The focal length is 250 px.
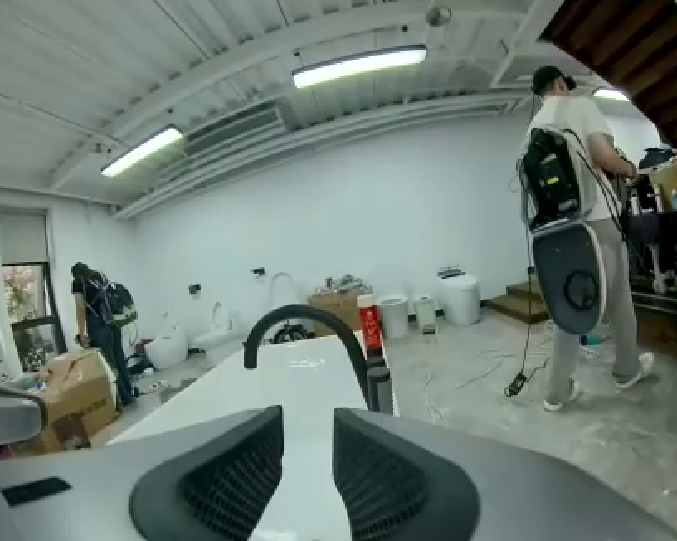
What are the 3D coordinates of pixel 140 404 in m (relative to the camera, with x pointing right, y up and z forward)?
(-2.549, -1.773, 2.418)

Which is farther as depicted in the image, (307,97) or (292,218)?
(292,218)

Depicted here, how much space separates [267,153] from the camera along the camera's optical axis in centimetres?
393.2

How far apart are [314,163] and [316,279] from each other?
2.08m

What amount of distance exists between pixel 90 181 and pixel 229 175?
110.35 inches

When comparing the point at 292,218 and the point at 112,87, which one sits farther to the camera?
the point at 292,218

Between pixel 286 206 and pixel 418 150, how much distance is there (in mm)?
2537

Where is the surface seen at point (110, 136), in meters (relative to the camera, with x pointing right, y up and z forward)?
(-3.110, 1.949, 2.419)

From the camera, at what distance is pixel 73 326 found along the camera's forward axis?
2.93 metres

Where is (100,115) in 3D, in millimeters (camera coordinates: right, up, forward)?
(-3135, 2199, 2185)

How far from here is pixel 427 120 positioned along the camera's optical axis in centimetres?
395.9

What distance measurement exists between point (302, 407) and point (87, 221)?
18.685 feet

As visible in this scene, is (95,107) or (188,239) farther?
(188,239)

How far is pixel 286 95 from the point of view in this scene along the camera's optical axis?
304.5 centimetres

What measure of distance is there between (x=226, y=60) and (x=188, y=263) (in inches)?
149.55

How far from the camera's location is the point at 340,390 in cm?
113.6

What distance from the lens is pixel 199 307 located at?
463.2cm

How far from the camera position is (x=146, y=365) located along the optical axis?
377.6 cm

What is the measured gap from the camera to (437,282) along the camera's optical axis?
13.692ft

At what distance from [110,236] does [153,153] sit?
2.23 m

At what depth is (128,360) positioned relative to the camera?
374.3cm
